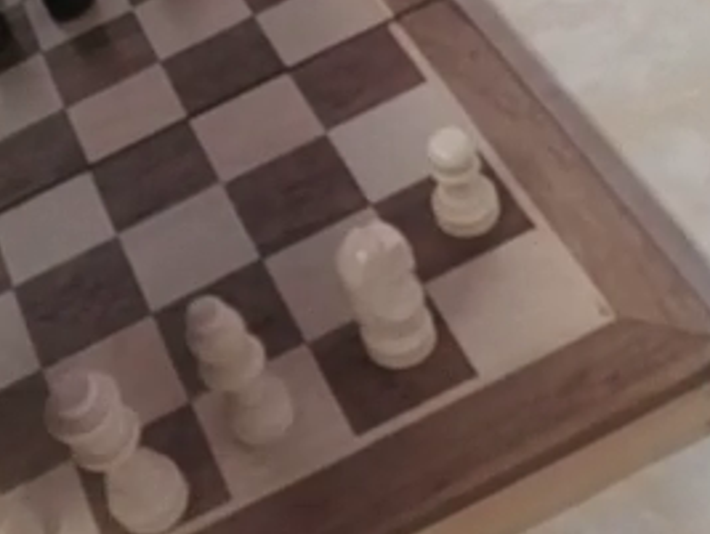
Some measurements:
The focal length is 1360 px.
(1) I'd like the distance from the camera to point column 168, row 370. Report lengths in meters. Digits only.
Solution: 0.321
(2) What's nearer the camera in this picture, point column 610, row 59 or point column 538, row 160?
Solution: point column 538, row 160
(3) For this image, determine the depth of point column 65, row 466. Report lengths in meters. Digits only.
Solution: 0.311
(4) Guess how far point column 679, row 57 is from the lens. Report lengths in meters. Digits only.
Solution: 0.380
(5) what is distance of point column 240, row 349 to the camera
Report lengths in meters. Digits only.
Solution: 0.280
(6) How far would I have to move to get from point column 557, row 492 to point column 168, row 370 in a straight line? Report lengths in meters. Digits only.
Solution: 0.096
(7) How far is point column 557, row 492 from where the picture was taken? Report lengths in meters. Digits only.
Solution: 0.295
